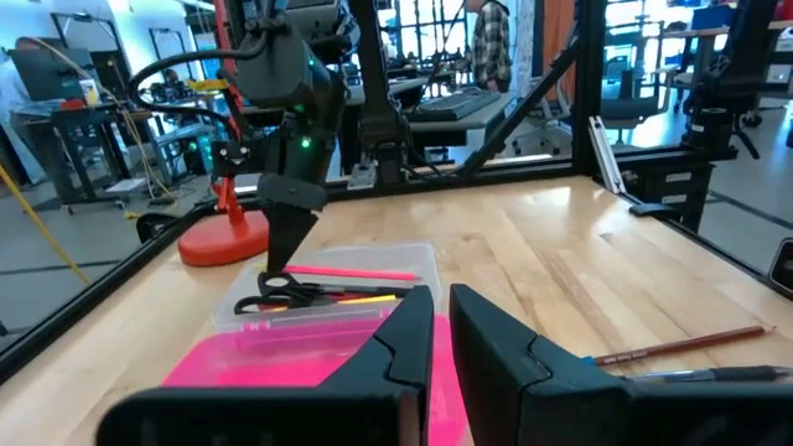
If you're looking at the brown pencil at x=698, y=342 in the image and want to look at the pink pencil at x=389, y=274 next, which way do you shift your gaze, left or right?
left
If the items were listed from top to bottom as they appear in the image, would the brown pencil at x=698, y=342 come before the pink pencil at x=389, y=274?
no
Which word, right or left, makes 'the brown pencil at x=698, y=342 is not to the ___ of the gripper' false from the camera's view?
right
